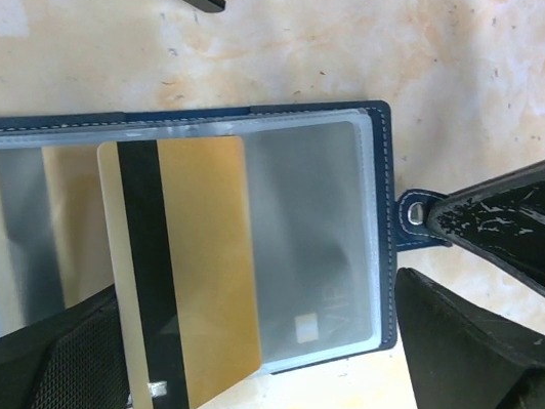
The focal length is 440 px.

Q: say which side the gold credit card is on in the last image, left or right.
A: left
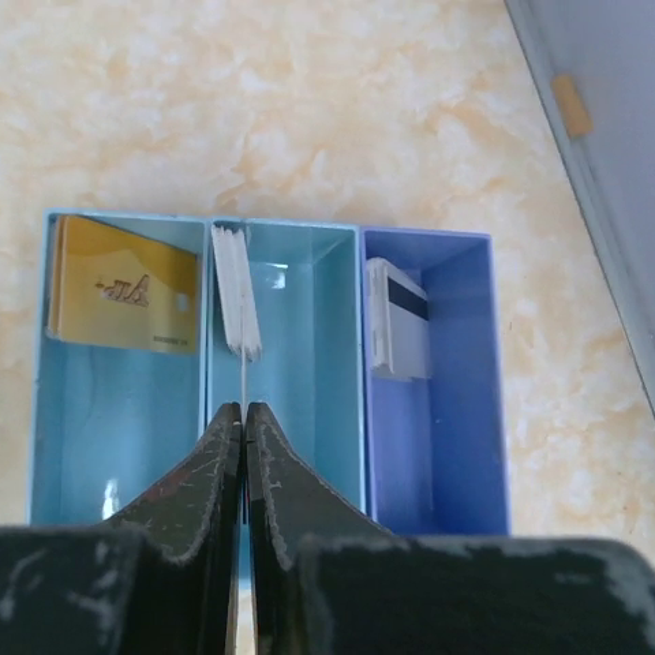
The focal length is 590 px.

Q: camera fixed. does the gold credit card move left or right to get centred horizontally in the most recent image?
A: right
